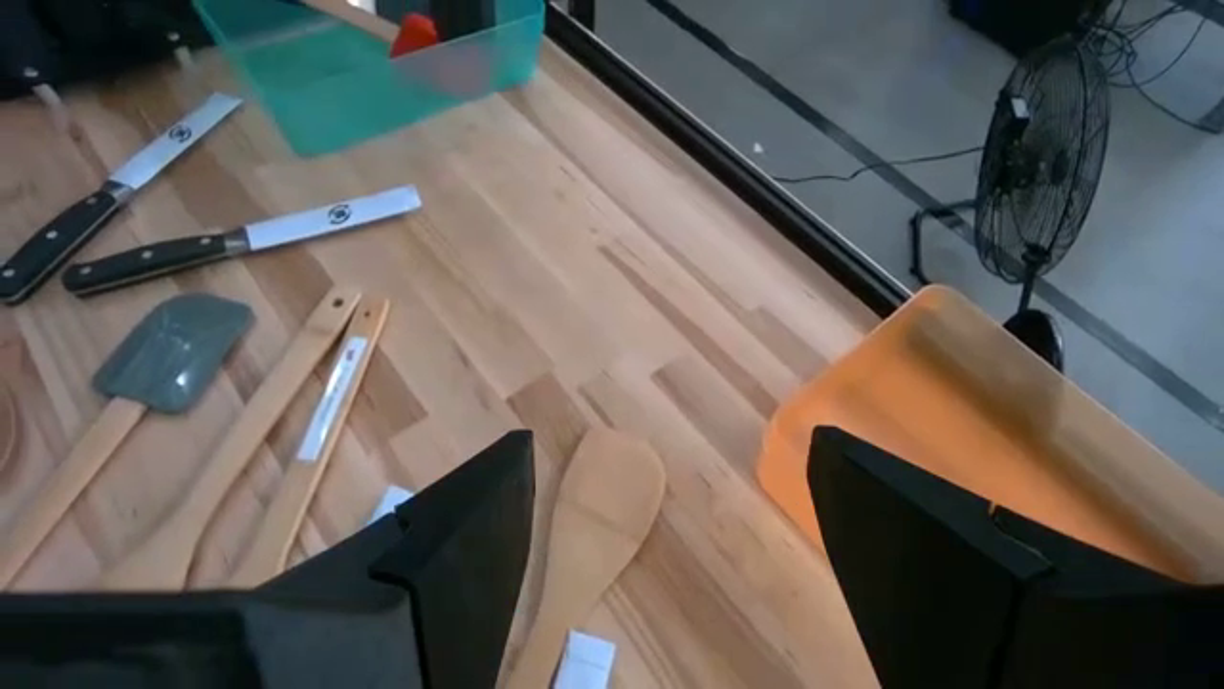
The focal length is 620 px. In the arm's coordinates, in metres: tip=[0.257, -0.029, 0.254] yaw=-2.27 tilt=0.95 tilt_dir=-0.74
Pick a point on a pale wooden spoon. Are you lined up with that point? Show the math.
Pale wooden spoon: pixel (595, 502)
Going straight down, the gripper lands at: (610, 656)
Gap right in the image: about -0.010 m
Gap up in the image: about 0.086 m
Image right, in the arm's axes = (cos(yaw), sin(yaw)) = (cos(-2.27), sin(-2.27)) = (-0.644, -0.765)
Image up, in the arm's axes = (-sin(yaw), cos(yaw)) = (0.765, -0.644)
Move = gap right * image right + gap up * image up = -0.010 * (-0.644, -0.765) + 0.086 * (0.765, -0.644) = (0.072, -0.048) m
New position = tip + move = (0.257, -0.029) + (0.072, -0.048) = (0.329, -0.077) m
Distance to move = sqrt(0.072^2 + (-0.048)^2) = 0.087 m
Lined up (within 0.02 m)? 0.087 >= 0.02, so no
